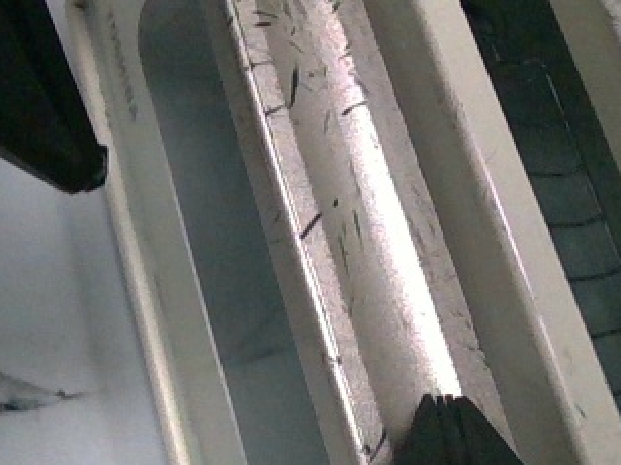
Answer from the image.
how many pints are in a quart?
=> two
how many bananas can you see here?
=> none
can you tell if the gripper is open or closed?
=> looks open, with its black tips apart
which one closer to camera, pixel (348, 213) or pixel (166, 427)?
=> pixel (348, 213)
What's nearer the camera in this picture, the spot at (308, 128) or pixel (69, 146)?
=> spot at (308, 128)
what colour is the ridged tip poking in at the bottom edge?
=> black
Is pixel (251, 63) farther from the camera than pixel (120, 9), or is it the other way around?
=> pixel (120, 9)
